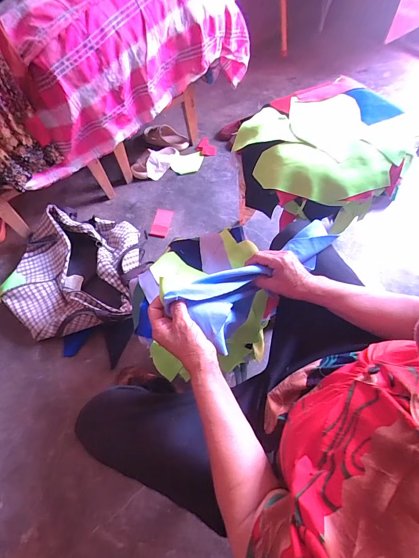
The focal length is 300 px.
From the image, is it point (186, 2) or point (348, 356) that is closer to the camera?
point (348, 356)

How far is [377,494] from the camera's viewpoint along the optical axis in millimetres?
206

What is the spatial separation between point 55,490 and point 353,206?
1.024m

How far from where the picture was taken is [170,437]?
1.522 feet

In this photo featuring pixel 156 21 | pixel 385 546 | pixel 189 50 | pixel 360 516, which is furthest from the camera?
pixel 189 50

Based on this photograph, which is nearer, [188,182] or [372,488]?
[372,488]

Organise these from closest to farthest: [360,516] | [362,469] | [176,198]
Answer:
[360,516]
[362,469]
[176,198]

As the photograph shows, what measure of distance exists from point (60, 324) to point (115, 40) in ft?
2.688

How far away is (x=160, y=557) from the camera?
27.94 inches

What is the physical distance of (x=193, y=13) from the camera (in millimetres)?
896

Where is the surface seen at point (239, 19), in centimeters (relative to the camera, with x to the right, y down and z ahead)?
(9.9, -84.3, 98.7)

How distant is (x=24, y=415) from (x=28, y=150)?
78.5 centimetres

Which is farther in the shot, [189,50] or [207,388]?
[189,50]

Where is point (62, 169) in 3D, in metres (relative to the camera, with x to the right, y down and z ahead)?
(-0.489, -0.364, 1.013)

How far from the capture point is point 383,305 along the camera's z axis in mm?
468

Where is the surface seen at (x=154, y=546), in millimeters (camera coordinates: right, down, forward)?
(-130, 633, 720)

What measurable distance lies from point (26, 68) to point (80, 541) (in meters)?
1.194

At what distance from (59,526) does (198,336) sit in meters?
0.735

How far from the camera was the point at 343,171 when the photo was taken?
638 mm

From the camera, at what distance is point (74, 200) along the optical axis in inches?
52.92

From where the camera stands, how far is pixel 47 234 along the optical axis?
3.636ft

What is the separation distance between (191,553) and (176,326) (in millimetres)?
652

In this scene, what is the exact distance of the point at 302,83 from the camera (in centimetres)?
169.6
